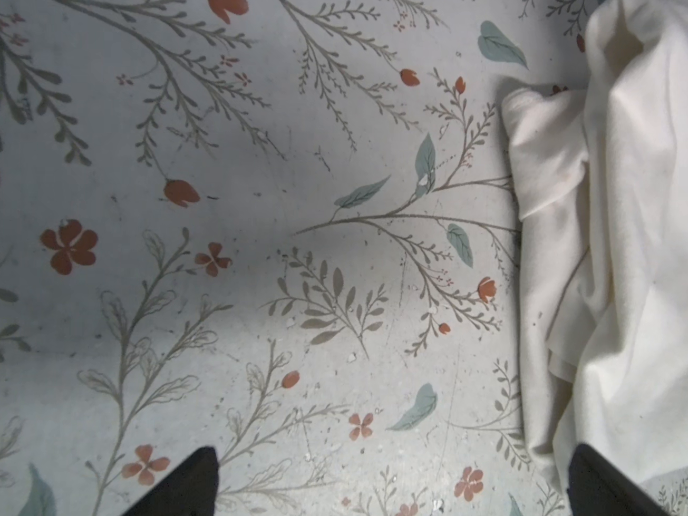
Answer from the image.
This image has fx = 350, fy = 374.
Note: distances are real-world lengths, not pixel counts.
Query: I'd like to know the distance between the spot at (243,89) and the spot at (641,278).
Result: About 19.2 centimetres.
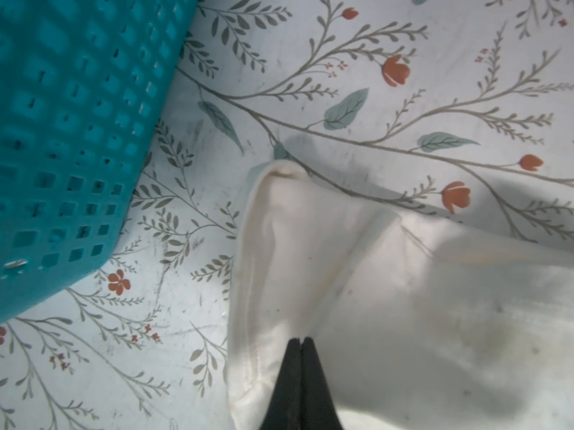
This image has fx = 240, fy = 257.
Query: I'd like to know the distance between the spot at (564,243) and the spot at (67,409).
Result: About 29.6 centimetres.
